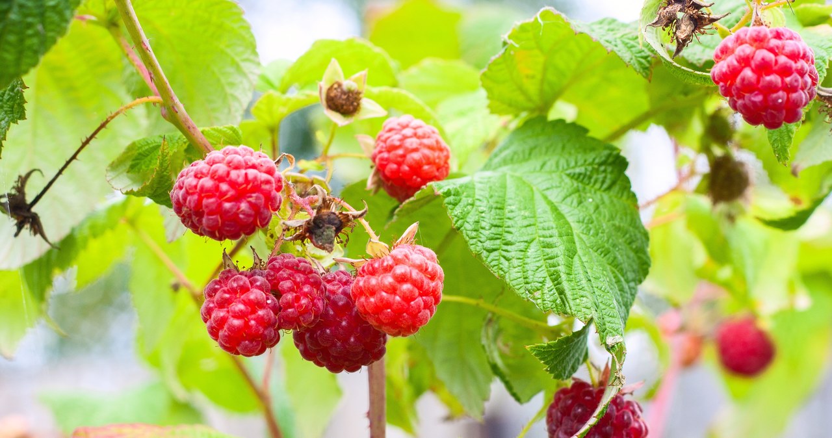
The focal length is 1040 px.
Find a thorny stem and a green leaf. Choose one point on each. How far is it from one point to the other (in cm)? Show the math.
Thorny stem: at (91, 137), depth ≈ 20.0 cm
Green leaf: at (556, 223), depth ≈ 20.7 cm
Difference in the image plane ≈ 9.2 cm
Depth difference = 20.7 - 20.0 = 0.7 cm
Total distance = √(difference in the image plane² + depth difference²) = √(9.2² + 0.7²) = 9.2 cm
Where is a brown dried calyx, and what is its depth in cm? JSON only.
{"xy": [325, 225], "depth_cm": 18.5}
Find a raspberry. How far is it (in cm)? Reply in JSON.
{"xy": [228, 193], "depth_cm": 17.2}
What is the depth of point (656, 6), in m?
0.196
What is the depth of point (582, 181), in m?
0.222
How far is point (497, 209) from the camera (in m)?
0.205
